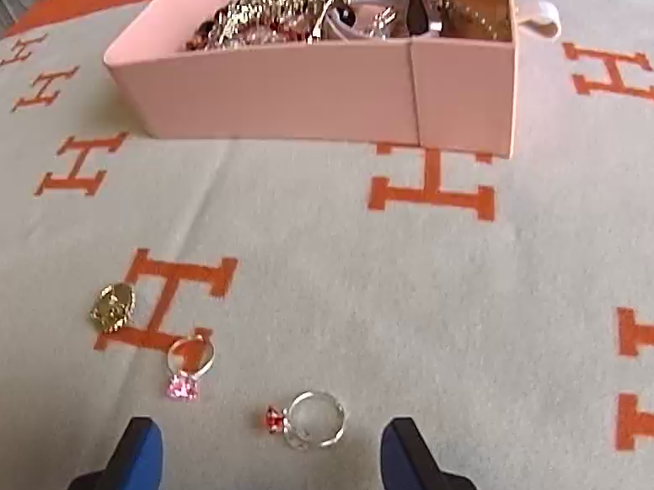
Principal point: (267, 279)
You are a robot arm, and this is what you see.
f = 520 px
Prompt: What is the 3D position of the jewelry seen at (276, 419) relative to the camera, given as x, y, z in cm with axes x right, y down, z forward?
Response: (0.1, 3.5, 14.1)

